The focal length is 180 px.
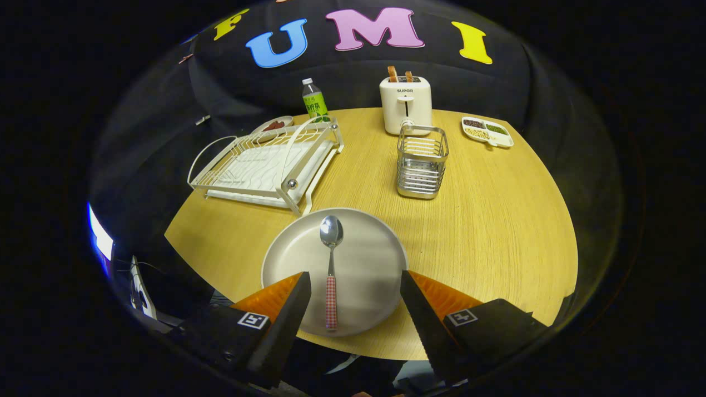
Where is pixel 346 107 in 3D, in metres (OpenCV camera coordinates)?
(-0.030, -0.458, 0.710)

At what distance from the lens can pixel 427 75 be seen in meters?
0.50

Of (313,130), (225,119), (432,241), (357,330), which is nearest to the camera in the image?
(357,330)

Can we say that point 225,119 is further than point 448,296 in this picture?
Yes

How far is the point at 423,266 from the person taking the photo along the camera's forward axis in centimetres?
21.1

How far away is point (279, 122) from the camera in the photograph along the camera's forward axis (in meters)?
0.69

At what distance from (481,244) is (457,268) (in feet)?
0.19

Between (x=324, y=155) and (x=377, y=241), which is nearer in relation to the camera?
(x=377, y=241)

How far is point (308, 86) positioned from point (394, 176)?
40.3 cm

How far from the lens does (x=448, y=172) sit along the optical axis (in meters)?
0.32

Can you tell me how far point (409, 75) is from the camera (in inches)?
13.42

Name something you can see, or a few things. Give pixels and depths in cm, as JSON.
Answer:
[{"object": "table", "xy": [497, 231], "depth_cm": 21.4}, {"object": "booth wall", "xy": [358, 81], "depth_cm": 58.9}]

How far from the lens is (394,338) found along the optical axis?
0.15 metres

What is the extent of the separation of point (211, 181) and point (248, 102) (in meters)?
0.59

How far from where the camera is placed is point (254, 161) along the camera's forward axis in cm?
49.1

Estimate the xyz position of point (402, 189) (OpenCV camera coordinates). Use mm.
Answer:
(80, -18, 286)

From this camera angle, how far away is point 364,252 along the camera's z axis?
9.30 inches

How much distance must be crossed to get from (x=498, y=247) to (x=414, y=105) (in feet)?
1.20
